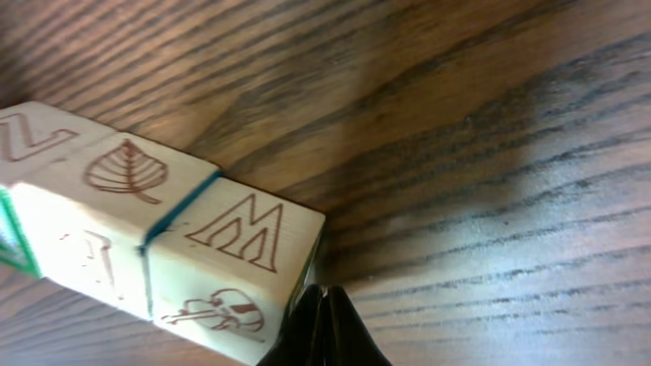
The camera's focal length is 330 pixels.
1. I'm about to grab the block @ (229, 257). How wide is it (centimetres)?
Approx. 3.1 centimetres.
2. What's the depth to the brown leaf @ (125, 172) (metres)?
Approx. 0.079 metres.
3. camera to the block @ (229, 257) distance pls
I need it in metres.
Approx. 0.070 metres.
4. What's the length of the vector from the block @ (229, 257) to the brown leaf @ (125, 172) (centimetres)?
Approx. 3.4 centimetres.
